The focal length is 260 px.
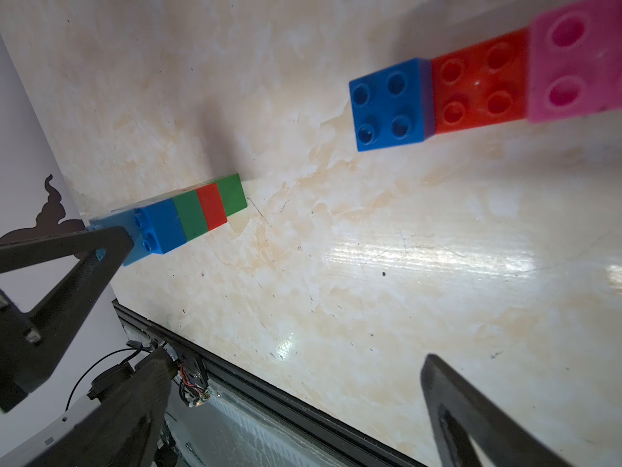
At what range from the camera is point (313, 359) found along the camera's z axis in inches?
11.16

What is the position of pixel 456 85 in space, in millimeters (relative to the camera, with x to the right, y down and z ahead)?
(64, -61, 119)

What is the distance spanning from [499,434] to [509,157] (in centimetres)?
11.9

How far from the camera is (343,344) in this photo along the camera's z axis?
0.817 ft

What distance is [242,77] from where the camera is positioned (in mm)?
202

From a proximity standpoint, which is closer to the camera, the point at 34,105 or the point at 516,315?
the point at 516,315

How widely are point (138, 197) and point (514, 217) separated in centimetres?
43.5

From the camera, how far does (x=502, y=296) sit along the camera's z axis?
6.39 inches

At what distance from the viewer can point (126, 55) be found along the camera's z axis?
26.9 centimetres

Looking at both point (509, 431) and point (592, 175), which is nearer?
point (509, 431)

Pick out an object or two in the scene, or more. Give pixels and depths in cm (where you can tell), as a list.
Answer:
- red brick (479, 90): 11.5 cm
- pink brick (609, 61)
- blue brick (389, 106): 11.8 cm

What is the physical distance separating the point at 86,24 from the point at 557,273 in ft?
1.62

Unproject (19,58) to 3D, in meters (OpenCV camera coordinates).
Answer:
(-0.558, -0.310, 0.453)

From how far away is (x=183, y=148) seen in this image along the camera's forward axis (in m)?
0.27

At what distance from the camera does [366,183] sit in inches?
7.10

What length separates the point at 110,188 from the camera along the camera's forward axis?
421mm

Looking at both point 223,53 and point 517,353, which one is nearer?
point 517,353

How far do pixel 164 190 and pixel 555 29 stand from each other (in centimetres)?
35.9
